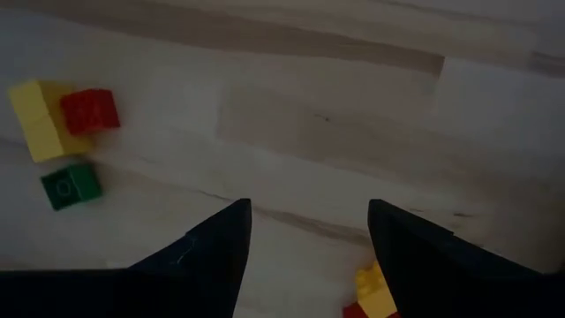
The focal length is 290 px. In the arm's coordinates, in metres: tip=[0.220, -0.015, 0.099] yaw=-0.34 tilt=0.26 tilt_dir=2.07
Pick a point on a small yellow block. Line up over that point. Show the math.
Small yellow block: pixel (36, 95)
Going straight down, the gripper lands at: (329, 158)
Error right in the image ≈ -0.221 m
Error up in the image ≈ 0.047 m
Image right, in the arm's axes = (cos(yaw), sin(yaw)) = (cos(-0.34), sin(-0.34)) = (0.943, -0.333)
Image up, in the arm's axes = (-sin(yaw), cos(yaw)) = (0.333, 0.943)
Move = error right × image right + error up × image up = -0.221 × (0.943, -0.333) + 0.047 × (0.333, 0.943) = (-0.193, 0.118) m
Target = tip + move = (0.220, -0.015) + (-0.193, 0.118) = (0.027, 0.103) m
Length of the move = √((-0.193)² + 0.118²) = 0.226 m
Lined up to begin with (within 0.02 m)? 0.226 ≥ 0.02, so no
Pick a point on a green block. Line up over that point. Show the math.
Green block: pixel (71, 185)
Going straight down, the gripper lands at: (329, 158)
Error right in the image ≈ -0.208 m
Error up in the image ≈ -0.025 m
Image right, in the arm's axes = (cos(yaw), sin(yaw)) = (cos(-0.34), sin(-0.34)) = (0.943, -0.333)
Image up, in the arm's axes = (-sin(yaw), cos(yaw)) = (0.333, 0.943)
Move = error right × image right + error up × image up = -0.208 × (0.943, -0.333) + (-0.025) × (0.333, 0.943) = (-0.204, 0.046) m
Target = tip + move = (0.220, -0.015) + (-0.204, 0.046) = (0.016, 0.031) m
Length of the move = √((-0.204)² + 0.046²) = 0.209 m
Lined up to begin with (within 0.02 m)? 0.209 ≥ 0.02, so no
